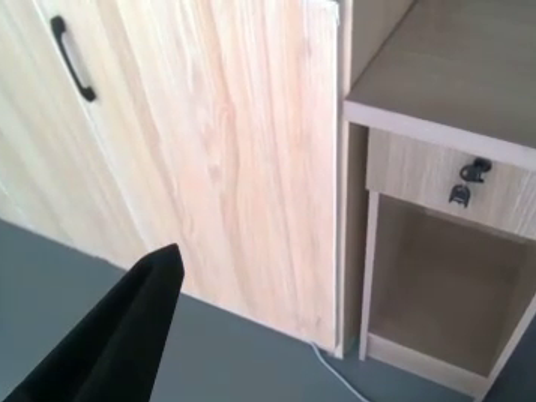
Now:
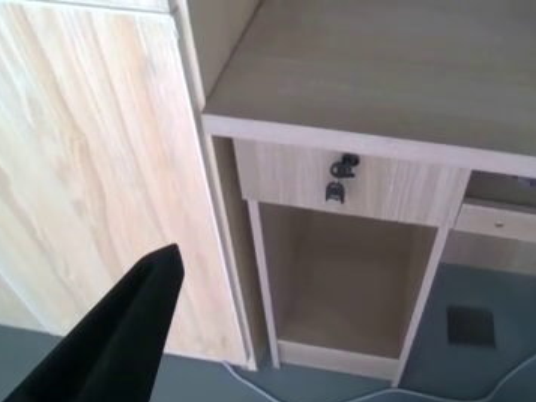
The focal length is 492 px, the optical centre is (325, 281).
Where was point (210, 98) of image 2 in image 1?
[355, 86]
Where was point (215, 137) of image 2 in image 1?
[352, 124]
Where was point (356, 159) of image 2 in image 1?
[488, 165]
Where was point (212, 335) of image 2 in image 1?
[308, 314]
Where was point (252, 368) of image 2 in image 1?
[339, 355]
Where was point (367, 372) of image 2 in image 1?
[451, 384]
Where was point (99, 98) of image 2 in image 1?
[255, 74]
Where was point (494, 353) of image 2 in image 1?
out of view
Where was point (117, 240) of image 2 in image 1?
[242, 209]
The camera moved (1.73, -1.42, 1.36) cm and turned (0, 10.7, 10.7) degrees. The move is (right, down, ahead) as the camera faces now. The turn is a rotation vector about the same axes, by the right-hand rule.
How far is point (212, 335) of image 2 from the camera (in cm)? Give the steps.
Same point in image 1: (308, 314)
Lens distortion: small
Corrected for the turn = (308, 314) rotated by (0, -10.7, -10.7) degrees = (222, 326)
Shift in x = 222 - 212 = 10 px
Pixels from centre = 222 - 325 = -103 px
Depth = (focal length × move right - pixels from centre × move ahead) / shift = (492 × 1.73 - (-103) × 1.36) / 10 = (851.16 - (-140.08)) / 10 = 991.24 / 10 = 99.1 cm
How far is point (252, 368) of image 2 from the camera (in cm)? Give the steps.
Same point in image 1: (339, 355)
Lens distortion: small
Corrected for the turn = (339, 355) rotated by (0, -10.7, -10.7) degrees = (261, 360)
Shift in x = 261 - 252 = 9 px, too small to triangulate
Depth by eye ≈ 112.9 cm
